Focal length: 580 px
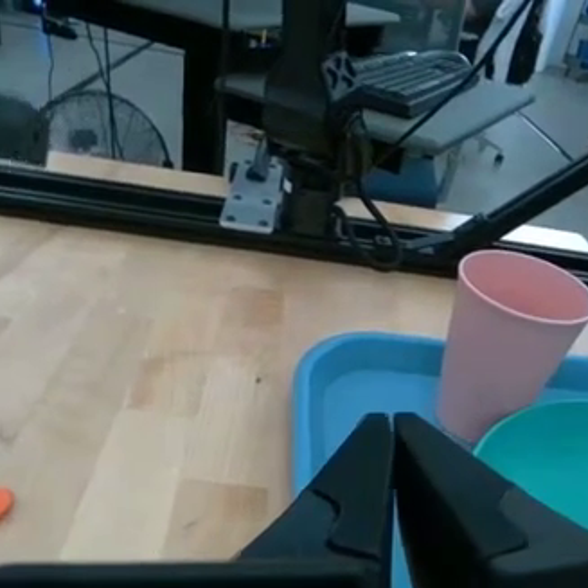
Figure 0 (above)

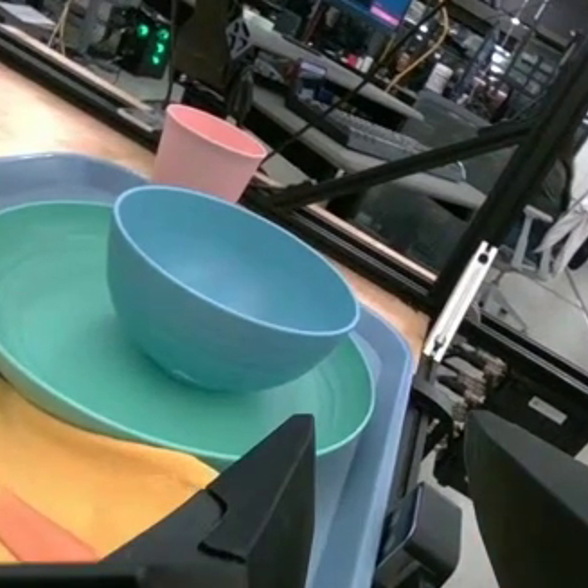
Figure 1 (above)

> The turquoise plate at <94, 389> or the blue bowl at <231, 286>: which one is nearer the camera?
the turquoise plate
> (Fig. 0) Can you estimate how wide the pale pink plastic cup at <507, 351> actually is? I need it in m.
0.069 m wide.
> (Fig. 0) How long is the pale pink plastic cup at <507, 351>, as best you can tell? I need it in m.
My estimate is 0.121 m.
